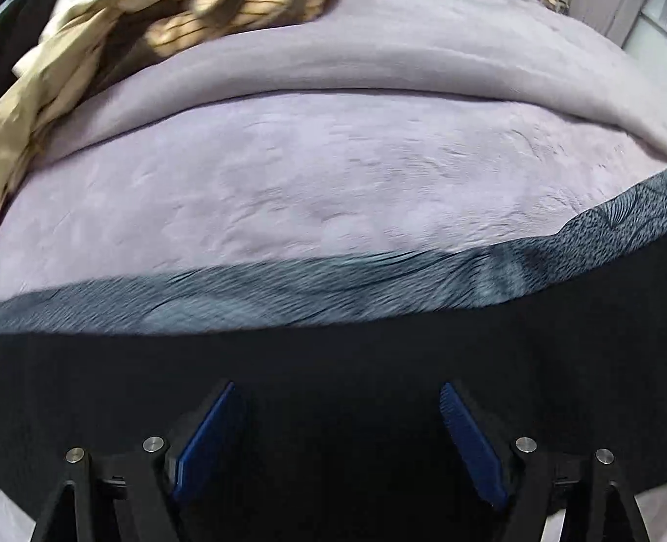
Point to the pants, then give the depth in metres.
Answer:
[337,359], 0.108 metres

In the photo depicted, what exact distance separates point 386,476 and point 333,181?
0.13 meters

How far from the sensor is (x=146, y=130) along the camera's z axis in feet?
0.57

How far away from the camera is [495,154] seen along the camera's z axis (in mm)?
138

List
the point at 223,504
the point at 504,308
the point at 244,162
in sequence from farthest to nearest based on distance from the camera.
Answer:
1. the point at 244,162
2. the point at 504,308
3. the point at 223,504

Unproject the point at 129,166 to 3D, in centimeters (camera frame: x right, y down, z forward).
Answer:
(-13.4, -7.3, 15.6)

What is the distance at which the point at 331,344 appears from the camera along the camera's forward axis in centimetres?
11.1

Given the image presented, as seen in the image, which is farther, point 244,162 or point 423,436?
point 244,162

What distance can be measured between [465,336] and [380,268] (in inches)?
1.79

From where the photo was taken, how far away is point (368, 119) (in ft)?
0.50

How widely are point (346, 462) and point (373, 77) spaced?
0.21 m

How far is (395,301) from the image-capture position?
0.12m

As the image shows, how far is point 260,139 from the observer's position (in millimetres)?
152

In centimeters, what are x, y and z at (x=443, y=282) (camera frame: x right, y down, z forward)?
(4.6, 0.4, 11.9)

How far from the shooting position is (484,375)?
0.343 ft

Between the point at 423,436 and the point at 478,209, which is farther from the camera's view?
the point at 478,209

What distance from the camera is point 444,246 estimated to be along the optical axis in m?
0.12

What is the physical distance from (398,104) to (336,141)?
0.05m
